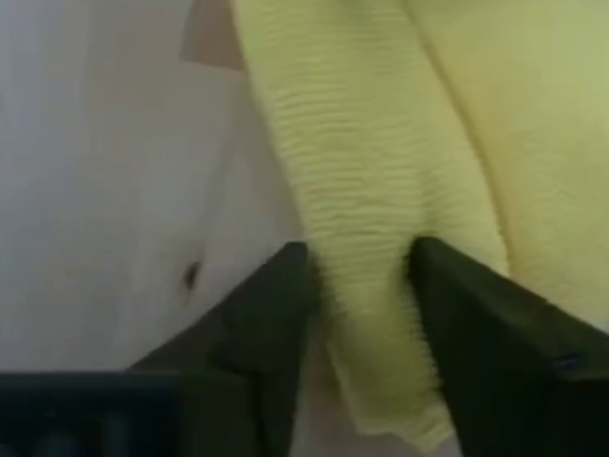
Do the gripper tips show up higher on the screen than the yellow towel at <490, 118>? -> No.
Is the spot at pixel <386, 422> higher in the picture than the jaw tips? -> No.
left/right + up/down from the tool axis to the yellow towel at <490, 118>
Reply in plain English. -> That's 2.9 centimeters to the right and 2.6 centimeters up.
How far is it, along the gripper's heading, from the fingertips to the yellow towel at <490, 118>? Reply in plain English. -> Approximately 1.4 centimeters.
